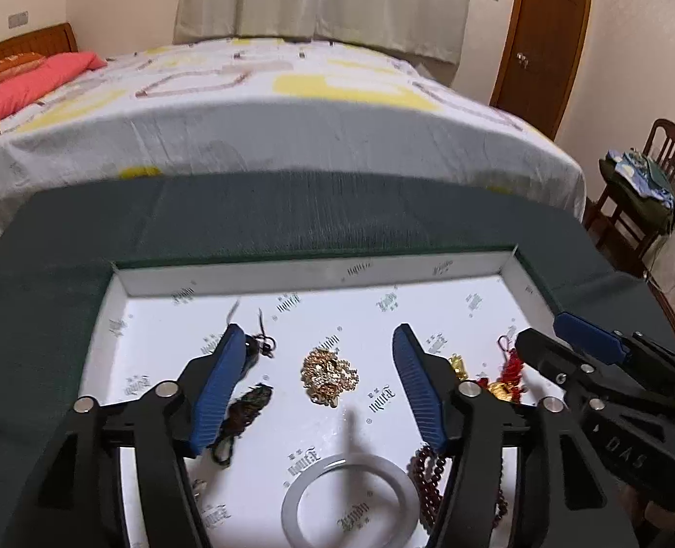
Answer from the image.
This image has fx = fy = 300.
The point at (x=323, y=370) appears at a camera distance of 6.9 in.
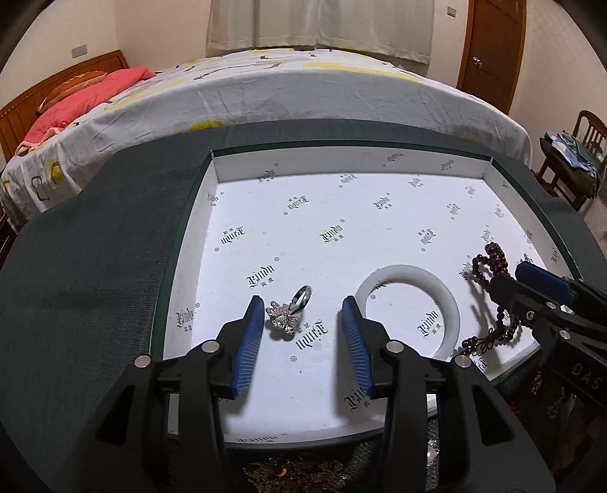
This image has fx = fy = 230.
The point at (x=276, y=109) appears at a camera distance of 14.5 in.
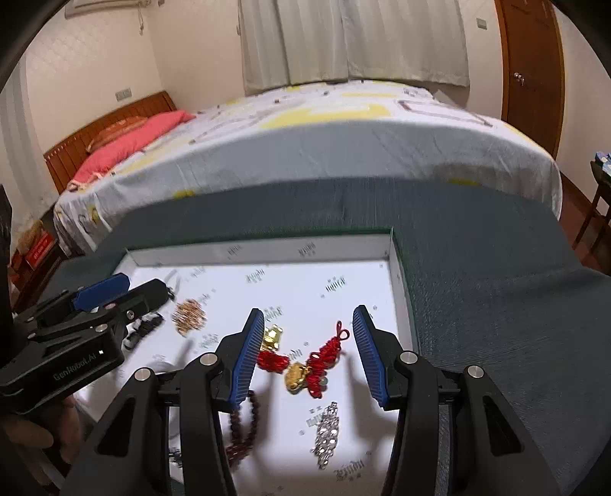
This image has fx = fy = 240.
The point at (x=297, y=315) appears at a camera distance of 7.1 in.
